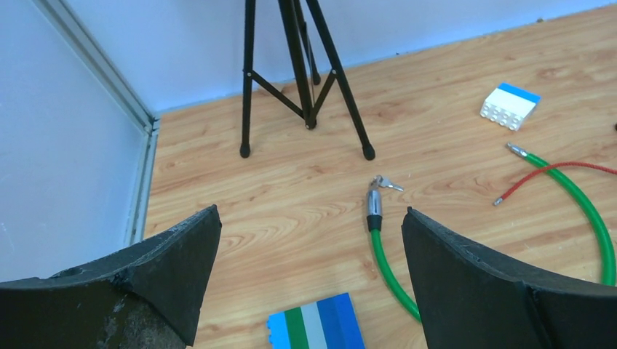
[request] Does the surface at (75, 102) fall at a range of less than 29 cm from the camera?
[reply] No.
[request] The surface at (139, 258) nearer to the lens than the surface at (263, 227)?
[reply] Yes.
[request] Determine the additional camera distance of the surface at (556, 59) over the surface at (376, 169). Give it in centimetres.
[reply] About 8 cm further away.
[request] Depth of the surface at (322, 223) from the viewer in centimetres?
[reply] The depth is 46 cm.
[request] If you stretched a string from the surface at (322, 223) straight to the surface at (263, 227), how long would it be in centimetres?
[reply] It's about 9 cm.
